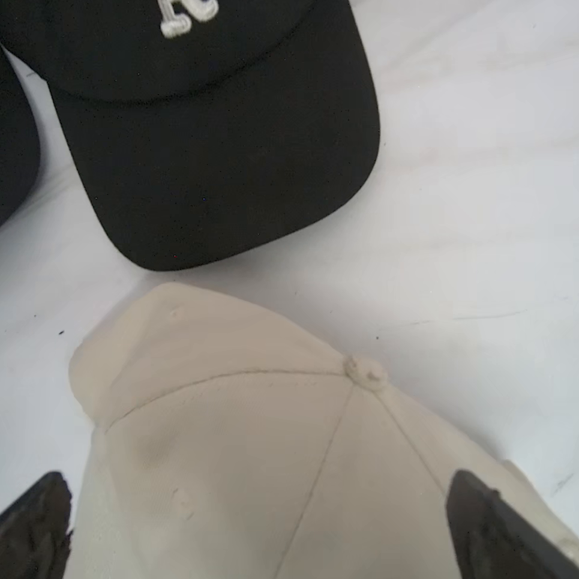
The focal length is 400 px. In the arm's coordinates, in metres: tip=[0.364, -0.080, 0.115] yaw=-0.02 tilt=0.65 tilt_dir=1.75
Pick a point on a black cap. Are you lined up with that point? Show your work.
Black cap: pixel (183, 27)
Spot straight below the gripper: (271, 468)
Error right in the picture ≈ -0.040 m
Error up in the picture ≈ 0.156 m
Picture right, in the arm's axes = (cos(yaw), sin(yaw)) = (cos(-0.02), sin(-0.02)) = (1.000, -0.020)
Picture up, in the arm's axes = (-sin(yaw), cos(yaw)) = (0.020, 1.000)
Move = error right * picture right + error up * picture up = -0.040 * (1.000, -0.020) + 0.156 * (0.020, 1.000) = (-0.037, 0.157) m
Goal = tip + move = (0.364, -0.080) + (-0.037, 0.157) = (0.327, 0.077) m
Distance to move = sqrt((-0.037)^2 + 0.157^2) = 0.161 m
Lined up (within 0.02 m)? 0.161 >= 0.02, so no
